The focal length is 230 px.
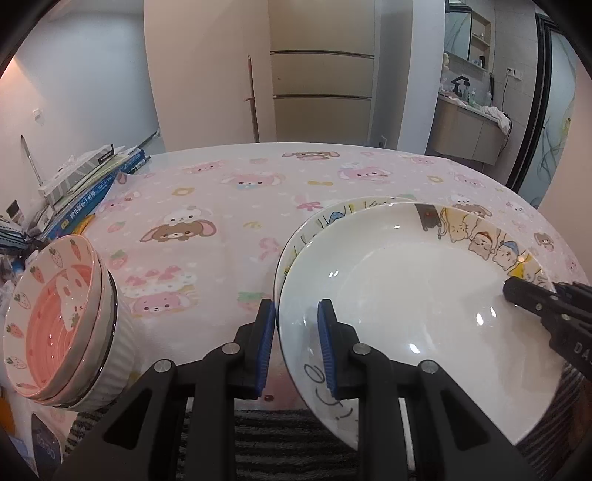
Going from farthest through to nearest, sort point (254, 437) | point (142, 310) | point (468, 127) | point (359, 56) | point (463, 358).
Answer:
1. point (468, 127)
2. point (359, 56)
3. point (142, 310)
4. point (463, 358)
5. point (254, 437)

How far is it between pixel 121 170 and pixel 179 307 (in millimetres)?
367

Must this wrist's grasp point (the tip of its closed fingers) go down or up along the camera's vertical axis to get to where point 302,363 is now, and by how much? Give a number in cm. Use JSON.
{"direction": "down", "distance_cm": 2.3}

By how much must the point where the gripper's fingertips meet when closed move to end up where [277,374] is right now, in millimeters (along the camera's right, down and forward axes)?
(-11, 51, 5)

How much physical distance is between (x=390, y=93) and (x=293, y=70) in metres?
0.732

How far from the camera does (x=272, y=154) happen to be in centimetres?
38.1

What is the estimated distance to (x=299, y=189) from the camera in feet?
0.961

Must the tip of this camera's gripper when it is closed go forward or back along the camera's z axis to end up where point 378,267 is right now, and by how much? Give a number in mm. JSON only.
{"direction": "forward", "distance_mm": 46}

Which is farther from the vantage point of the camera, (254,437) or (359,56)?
(359,56)

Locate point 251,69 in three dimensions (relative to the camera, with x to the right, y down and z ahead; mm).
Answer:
(-255, -1042, 1020)

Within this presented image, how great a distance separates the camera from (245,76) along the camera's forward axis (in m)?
1.195

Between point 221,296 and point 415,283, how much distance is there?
164mm

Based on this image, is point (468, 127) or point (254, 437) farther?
point (468, 127)

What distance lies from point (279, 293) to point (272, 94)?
1148 millimetres

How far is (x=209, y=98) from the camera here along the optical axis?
50.49 inches

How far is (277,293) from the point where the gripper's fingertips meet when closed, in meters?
0.012

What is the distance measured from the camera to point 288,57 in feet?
2.654

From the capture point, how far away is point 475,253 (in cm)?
16.7

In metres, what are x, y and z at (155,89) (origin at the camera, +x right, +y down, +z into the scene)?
(-1.035, -1.173, 1.152)

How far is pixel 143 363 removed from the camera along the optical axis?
5.18 inches

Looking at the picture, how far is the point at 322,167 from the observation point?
341mm

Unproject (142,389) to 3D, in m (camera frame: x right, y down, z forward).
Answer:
(-0.050, 0.046, 0.051)

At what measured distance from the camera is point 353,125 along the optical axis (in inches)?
42.88

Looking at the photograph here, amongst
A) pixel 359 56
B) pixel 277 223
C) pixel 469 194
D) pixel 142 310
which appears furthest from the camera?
pixel 359 56

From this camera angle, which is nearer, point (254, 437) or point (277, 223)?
point (254, 437)

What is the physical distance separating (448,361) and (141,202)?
415mm

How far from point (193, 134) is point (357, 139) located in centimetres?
120.4
